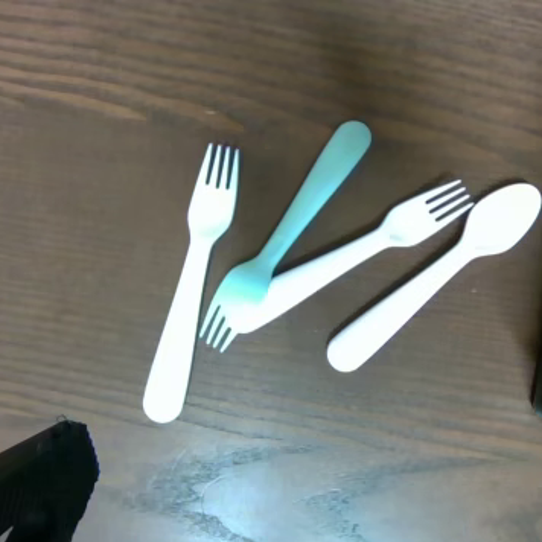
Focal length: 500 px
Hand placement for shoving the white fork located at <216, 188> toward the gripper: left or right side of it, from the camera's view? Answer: left
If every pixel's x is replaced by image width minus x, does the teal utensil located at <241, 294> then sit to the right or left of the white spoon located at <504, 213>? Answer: right
